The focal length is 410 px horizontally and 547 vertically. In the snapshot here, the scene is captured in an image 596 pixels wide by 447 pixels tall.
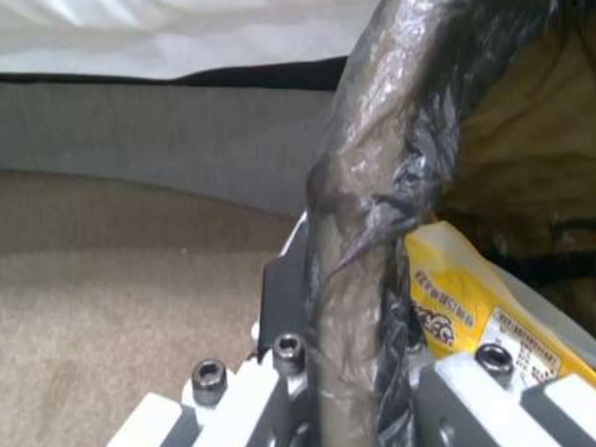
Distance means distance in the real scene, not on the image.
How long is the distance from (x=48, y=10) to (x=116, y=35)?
1.76 inches

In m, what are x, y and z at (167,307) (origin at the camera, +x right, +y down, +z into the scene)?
(-0.164, 0.079, 0.508)

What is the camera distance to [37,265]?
0.51 meters

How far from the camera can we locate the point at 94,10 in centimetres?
27.7

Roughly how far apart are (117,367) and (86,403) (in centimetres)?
4.1

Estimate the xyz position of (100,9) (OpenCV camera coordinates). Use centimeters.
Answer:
(-13.4, -10.9, 27.6)

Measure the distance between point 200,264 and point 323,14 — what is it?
323 millimetres

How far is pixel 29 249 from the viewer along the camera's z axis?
52.2 centimetres

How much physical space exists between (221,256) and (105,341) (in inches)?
6.41

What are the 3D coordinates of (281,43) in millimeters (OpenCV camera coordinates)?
(-13, -102, 314)

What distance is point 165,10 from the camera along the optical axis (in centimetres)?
27.8

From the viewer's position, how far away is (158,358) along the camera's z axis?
473mm

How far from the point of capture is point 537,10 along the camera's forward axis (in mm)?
133

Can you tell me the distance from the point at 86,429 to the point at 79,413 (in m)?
0.02

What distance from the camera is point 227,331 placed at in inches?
19.68

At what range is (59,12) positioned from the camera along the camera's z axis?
0.28 metres

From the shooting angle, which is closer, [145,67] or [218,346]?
[145,67]

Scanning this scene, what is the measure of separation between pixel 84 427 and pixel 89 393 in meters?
0.03

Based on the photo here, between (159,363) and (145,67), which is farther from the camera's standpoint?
(159,363)

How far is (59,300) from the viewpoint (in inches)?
19.44

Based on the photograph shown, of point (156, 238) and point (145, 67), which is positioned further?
point (156, 238)
